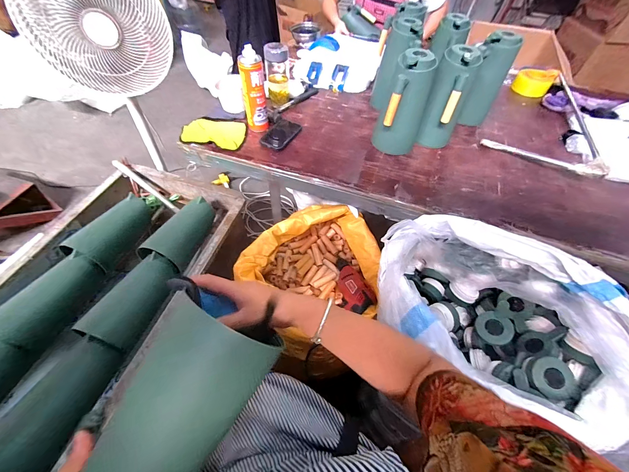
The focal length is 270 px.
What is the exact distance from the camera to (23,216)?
1362 millimetres

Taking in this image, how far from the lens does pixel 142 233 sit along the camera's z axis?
3.099ft

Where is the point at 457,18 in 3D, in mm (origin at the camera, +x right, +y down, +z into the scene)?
(464, -707, 862)

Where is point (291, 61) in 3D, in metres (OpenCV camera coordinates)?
(-0.099, -0.742, 1.126)

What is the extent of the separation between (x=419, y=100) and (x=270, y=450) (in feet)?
2.815

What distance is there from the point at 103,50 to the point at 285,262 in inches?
32.31

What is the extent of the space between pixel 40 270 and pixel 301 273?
0.749 m

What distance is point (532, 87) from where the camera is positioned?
1.095m

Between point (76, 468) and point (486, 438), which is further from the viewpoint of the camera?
point (76, 468)

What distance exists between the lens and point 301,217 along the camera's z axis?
90.4cm

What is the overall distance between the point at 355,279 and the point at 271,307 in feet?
1.693

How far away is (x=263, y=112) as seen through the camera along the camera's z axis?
0.823 m

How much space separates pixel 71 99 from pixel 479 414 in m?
2.955

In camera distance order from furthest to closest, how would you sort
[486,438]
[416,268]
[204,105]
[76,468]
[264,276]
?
1. [204,105]
2. [264,276]
3. [416,268]
4. [76,468]
5. [486,438]

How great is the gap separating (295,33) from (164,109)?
4.136 feet

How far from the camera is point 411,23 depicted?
79.3 centimetres

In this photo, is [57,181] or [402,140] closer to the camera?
[402,140]

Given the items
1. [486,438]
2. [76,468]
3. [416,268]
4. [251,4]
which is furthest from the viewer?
[251,4]

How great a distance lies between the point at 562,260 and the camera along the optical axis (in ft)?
1.775

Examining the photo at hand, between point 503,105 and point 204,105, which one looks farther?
point 204,105

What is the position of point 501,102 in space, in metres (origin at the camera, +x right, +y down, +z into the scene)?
(0.719, -0.514, 1.023)

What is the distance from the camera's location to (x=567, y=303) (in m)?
0.518

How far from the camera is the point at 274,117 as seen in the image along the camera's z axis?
34.61 inches
